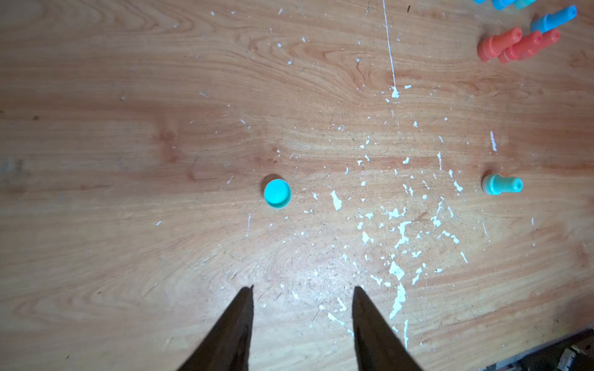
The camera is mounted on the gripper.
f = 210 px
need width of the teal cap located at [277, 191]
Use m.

0.026 meters

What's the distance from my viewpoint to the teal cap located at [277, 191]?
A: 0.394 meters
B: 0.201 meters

B

